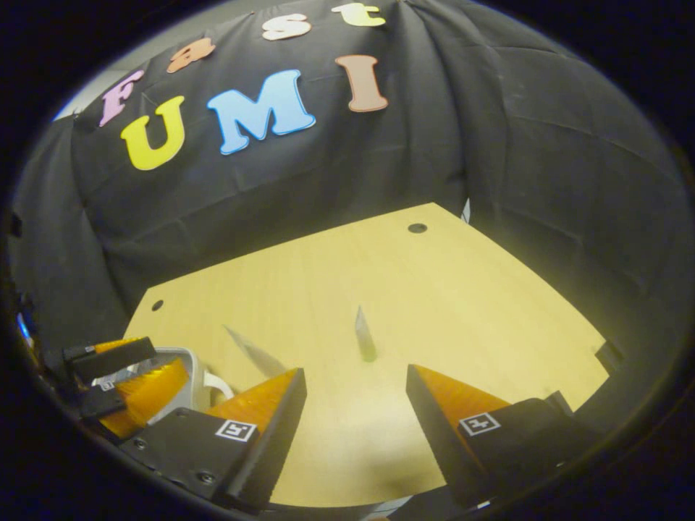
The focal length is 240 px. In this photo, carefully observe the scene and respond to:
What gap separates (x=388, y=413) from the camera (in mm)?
235

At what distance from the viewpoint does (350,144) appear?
0.72 m

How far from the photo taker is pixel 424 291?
0.41 m

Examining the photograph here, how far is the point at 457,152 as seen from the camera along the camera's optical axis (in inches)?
28.40

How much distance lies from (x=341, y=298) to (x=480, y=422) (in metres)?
0.38

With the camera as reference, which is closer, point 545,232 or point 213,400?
point 213,400

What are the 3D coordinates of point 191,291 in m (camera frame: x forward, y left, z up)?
(0.555, 0.433, -0.085)

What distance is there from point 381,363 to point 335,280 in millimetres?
228

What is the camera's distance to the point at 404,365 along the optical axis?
0.962 feet

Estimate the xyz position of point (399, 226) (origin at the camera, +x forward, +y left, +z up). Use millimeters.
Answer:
(631, -140, 106)

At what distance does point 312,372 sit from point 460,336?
23.0 centimetres

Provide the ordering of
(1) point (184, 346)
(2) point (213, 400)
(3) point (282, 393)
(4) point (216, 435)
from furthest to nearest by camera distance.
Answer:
1. (1) point (184, 346)
2. (2) point (213, 400)
3. (3) point (282, 393)
4. (4) point (216, 435)

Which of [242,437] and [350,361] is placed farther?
[350,361]

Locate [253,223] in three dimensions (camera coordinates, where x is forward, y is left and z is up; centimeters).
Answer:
(78.5, 32.6, 15.2)

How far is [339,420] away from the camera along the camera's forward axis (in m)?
0.24

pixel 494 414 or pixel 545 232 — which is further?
pixel 545 232

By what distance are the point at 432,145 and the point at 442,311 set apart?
0.70 metres

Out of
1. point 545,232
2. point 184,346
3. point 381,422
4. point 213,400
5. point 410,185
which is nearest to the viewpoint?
point 381,422

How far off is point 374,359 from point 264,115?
0.83 meters

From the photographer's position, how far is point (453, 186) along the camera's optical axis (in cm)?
81.1

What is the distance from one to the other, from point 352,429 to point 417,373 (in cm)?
18.6

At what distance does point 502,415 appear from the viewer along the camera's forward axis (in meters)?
0.06

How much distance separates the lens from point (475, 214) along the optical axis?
777 millimetres
